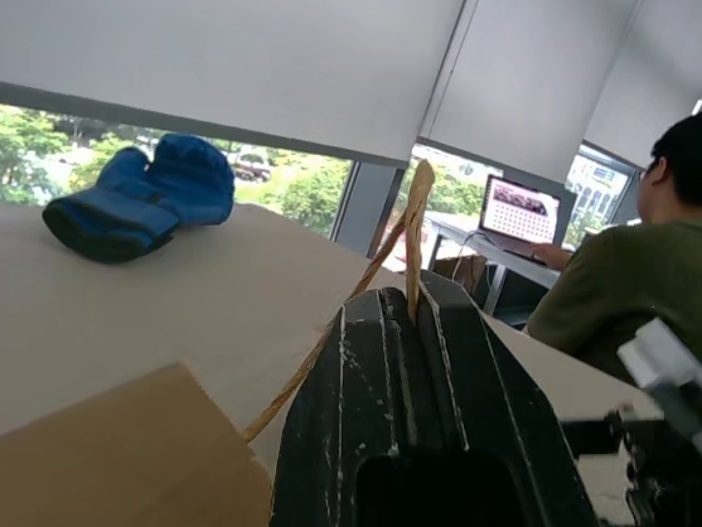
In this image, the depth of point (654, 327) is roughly 0.242 m.
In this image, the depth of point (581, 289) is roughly 0.902 m.
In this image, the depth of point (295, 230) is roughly 0.826 m.
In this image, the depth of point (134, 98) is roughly 0.887 m.
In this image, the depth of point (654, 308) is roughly 0.858 m.
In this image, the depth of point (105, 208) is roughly 0.514 m.
